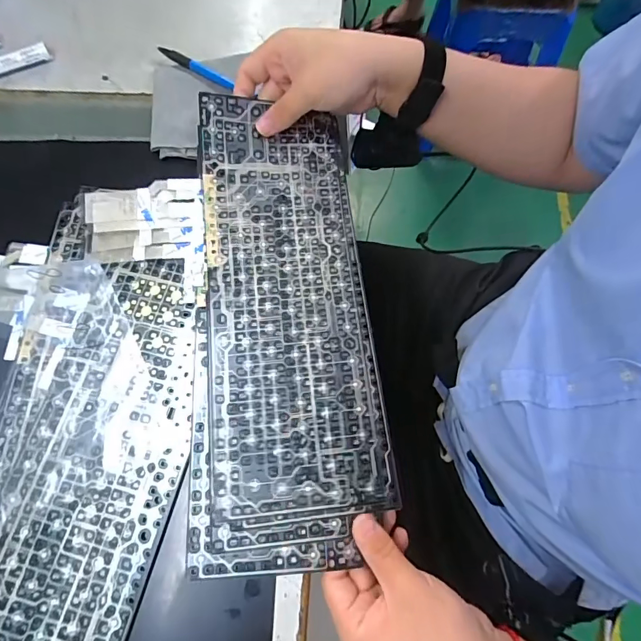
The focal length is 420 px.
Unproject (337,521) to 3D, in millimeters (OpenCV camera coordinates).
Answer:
(12, 141, 294)

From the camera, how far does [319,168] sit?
38.6 centimetres

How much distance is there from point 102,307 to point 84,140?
0.609 feet

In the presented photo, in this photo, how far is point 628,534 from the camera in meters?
0.247

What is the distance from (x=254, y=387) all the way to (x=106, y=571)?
0.156 metres

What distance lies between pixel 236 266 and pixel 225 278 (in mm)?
14

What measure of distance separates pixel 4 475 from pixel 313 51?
0.399 metres

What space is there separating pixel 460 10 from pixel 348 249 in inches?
43.56

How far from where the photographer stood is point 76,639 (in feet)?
0.891

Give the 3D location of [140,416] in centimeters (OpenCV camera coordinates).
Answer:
(-13.6, 7.2, 31.5)

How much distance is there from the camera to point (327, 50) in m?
0.336

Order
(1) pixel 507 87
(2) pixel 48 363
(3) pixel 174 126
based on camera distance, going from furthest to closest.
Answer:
(3) pixel 174 126 → (1) pixel 507 87 → (2) pixel 48 363

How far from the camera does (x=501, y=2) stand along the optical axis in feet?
3.547

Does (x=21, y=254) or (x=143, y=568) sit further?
(x=21, y=254)

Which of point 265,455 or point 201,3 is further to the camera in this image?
point 201,3

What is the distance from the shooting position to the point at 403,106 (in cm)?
37.4

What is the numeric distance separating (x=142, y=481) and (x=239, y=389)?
93 mm

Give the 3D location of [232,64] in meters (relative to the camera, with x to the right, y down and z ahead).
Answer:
(-0.093, -0.270, 0.442)

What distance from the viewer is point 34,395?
1.059 ft

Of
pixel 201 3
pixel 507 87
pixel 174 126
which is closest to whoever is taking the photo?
pixel 507 87

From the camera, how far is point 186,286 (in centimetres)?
35.0

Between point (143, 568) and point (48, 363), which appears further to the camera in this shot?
point (48, 363)

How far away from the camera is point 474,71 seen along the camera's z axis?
0.361m
